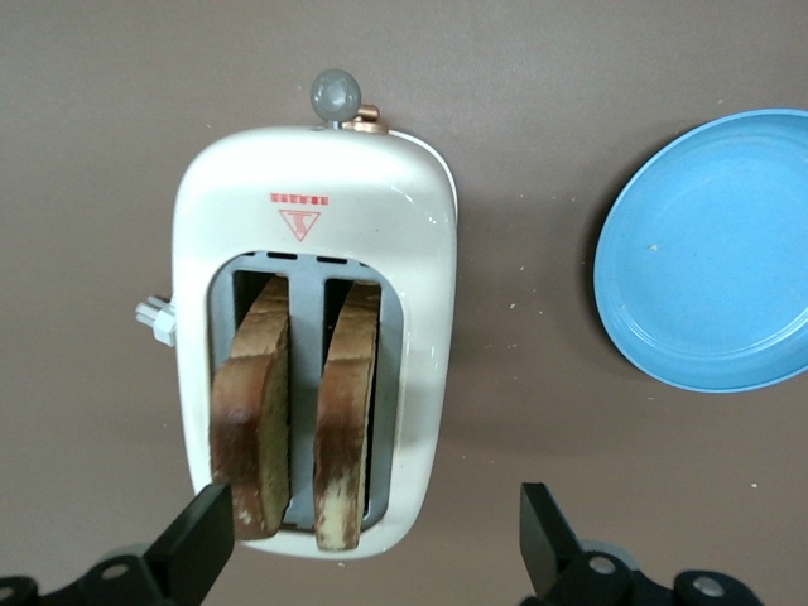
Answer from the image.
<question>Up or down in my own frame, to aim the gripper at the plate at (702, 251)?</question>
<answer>up</answer>
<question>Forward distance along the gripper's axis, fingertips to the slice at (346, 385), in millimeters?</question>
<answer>about 28 mm</answer>
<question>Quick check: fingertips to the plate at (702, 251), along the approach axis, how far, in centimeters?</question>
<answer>about 19.4 cm</answer>
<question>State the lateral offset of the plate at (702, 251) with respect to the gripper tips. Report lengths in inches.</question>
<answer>right: 8.7 in</answer>
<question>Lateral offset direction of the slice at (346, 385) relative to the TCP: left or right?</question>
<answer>left</answer>
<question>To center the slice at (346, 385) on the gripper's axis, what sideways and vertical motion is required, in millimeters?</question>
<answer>left: 13 mm, then up: 30 mm</answer>
